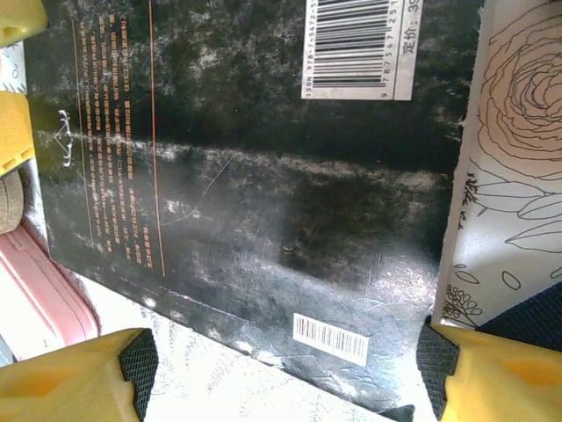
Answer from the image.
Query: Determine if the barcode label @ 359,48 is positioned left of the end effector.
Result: No
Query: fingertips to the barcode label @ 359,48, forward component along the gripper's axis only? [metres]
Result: 0.025
